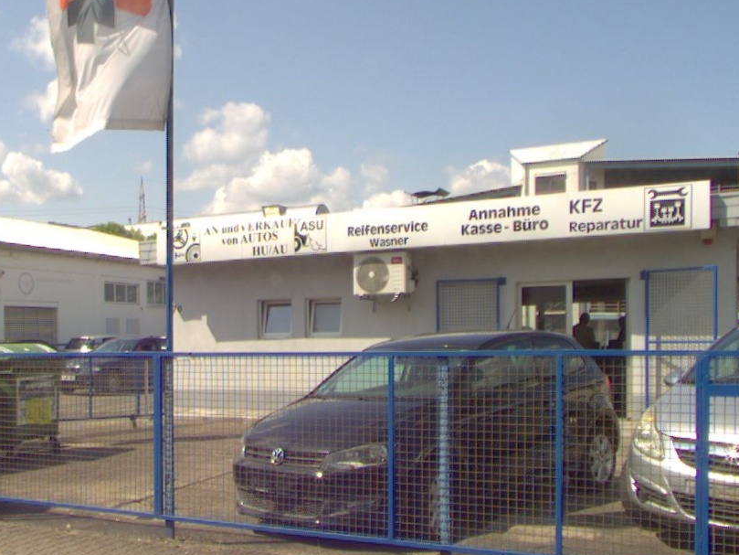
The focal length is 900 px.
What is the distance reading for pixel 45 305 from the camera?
3080cm

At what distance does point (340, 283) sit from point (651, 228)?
16.4 feet

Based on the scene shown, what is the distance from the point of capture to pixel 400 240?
1474 cm

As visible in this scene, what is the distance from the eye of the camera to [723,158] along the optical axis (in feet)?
243

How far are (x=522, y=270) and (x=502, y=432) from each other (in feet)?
31.2

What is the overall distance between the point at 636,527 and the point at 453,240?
8003 millimetres

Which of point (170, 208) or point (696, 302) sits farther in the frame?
point (696, 302)

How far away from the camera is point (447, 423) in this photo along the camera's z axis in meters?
5.37

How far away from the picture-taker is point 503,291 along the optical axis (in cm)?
1484

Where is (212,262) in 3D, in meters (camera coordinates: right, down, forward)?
(-2.83, -0.27, 16.01)

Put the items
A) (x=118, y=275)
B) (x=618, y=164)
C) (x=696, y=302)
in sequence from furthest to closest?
(x=618, y=164) > (x=118, y=275) > (x=696, y=302)

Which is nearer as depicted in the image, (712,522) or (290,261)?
(712,522)

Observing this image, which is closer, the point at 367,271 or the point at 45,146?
the point at 45,146

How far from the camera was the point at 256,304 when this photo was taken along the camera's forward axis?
53.9 ft

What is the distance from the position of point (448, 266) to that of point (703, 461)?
1034 centimetres

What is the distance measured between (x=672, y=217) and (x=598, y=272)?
1.42m

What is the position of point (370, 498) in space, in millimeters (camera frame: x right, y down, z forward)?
(-1, 1424, 6022)

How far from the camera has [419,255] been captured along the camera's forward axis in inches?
604

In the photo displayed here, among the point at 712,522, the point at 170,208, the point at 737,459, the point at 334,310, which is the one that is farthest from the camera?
the point at 334,310

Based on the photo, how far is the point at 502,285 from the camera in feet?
48.7

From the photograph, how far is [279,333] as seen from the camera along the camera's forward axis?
16321 mm

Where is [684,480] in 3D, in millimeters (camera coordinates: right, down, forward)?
(1879, 1200, 5837)

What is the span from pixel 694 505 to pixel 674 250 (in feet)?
28.0
